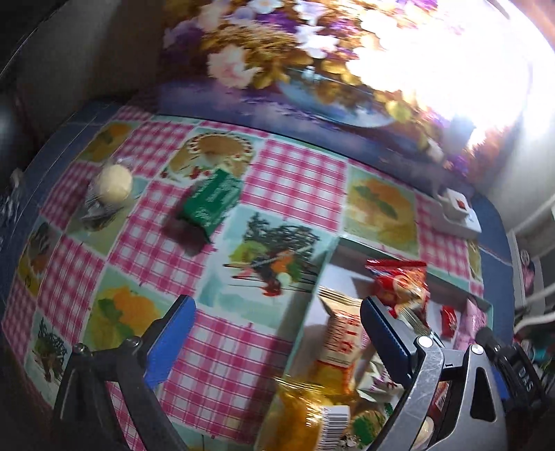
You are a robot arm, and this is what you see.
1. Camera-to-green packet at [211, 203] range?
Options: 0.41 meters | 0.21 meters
0.21 meters
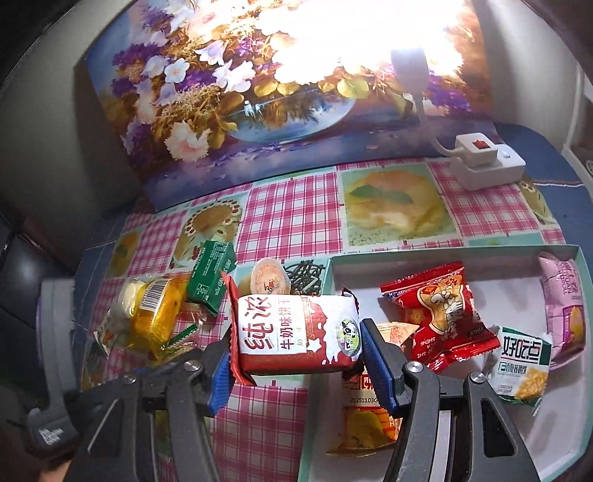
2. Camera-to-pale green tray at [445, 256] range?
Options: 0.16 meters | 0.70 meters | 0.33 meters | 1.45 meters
0.16 meters
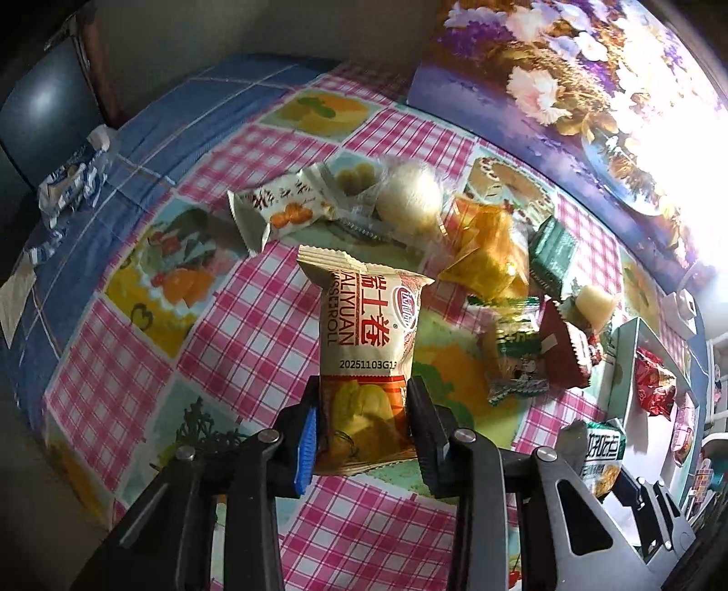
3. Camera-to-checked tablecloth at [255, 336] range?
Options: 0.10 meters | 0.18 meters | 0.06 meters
0.18 meters
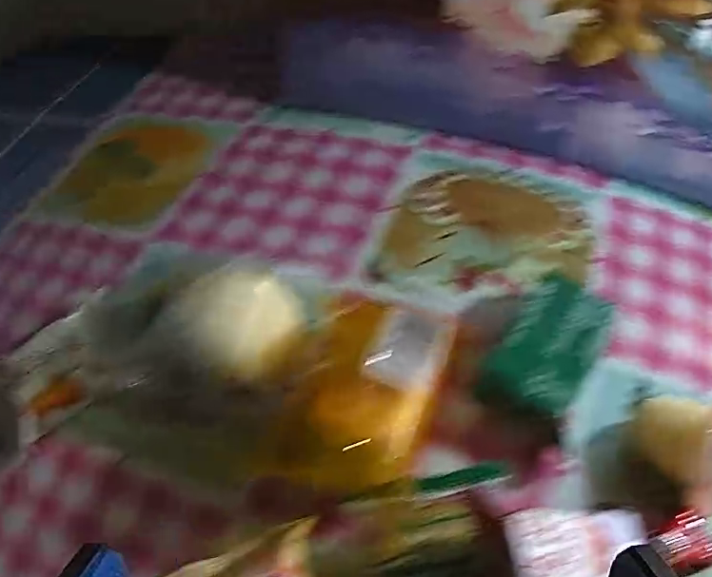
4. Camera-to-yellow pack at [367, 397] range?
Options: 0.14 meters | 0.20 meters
0.20 meters
